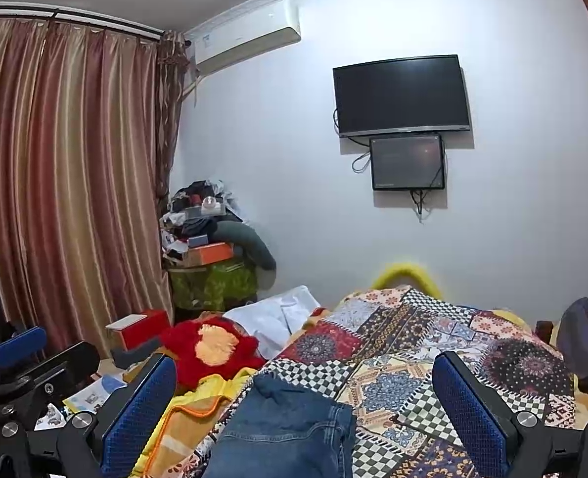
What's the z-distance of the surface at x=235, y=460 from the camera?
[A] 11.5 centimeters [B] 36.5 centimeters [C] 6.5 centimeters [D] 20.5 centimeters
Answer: B
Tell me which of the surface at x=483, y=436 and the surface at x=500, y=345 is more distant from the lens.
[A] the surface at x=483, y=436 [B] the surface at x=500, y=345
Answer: B
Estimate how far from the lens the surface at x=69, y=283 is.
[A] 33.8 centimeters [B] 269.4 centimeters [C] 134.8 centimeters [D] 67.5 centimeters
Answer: C
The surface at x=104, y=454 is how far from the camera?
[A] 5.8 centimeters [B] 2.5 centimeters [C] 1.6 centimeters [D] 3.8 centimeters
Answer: A
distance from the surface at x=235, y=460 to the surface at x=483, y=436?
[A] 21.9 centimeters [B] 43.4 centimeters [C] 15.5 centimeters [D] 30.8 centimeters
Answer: B
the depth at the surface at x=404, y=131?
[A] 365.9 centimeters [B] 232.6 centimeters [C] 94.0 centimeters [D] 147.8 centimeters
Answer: D
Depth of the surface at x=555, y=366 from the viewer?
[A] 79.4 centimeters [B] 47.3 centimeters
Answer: B
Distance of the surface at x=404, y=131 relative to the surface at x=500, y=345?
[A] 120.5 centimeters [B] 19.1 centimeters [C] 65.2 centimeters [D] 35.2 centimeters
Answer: A
